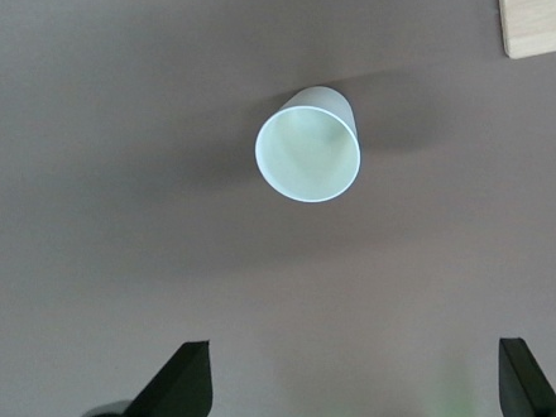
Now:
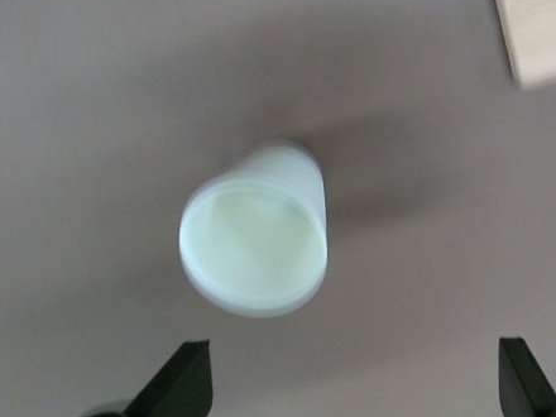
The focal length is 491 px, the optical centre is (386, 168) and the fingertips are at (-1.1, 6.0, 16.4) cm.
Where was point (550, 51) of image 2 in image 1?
[533, 36]
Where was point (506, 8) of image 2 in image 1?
[504, 1]
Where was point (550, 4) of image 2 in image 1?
[537, 1]
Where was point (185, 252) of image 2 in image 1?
[257, 155]
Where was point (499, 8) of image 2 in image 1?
out of view
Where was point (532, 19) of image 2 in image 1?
[523, 11]
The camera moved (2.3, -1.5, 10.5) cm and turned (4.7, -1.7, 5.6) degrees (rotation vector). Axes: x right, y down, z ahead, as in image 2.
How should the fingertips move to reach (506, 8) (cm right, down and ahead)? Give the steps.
Same point in image 1: (504, 1)
Lens distortion: small
Corrected for the turn = (504, 1) rotated by (-4.7, 1.7, -5.6) degrees = (502, 33)
Disparity in y = 33 − 8 = 25 px
Pixels from centre = 33 − 168 = -135 px
Depth = (focal length × move down − pixels from centre × move ahead) ÷ disparity = (491 × (-1.5) − (-135) × 10.5) ÷ 25 = (-736.5 − (-1417.5)) ÷ 25 = 681 ÷ 25 = 27.2 cm
Right of the camera = (x − centre x) × depth ÷ focal length = (506 − 386) × 27.2 ÷ 491 = 6.6 cm
Down from the camera = (y − centre y) × depth ÷ focal length = (8 − 168) × 27.2 ÷ 491 = -8.9 cm
From the fingertips = (right, down, depth) − fingertips = (6.6, -8.9, 27.2) − (-1.1, 6.0, 16.4) = (7.7, -14.9, 10.8) cm
Is that point where the fingertips would close? no
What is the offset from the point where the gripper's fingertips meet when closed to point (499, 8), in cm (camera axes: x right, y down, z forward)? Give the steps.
Same point in image 1: out of view, so can't triangulate
Depth by eye ≈ 27.7 cm
Right of the camera = (x − centre x) × depth ÷ focal length = (499 − 386) × 27.7 ÷ 491 = 6.4 cm
Down from the camera = (y − centre y) × depth ÷ focal length = (8 − 168) × 27.7 ÷ 491 = -9.0 cm
From the fingertips = (right, down, depth) − fingertips = (6.4, -9.0, 27.7) − (-1.1, 6.0, 16.4) = (7.5, -15.0, 11.3) cm
Is that point where the fingertips would close? no
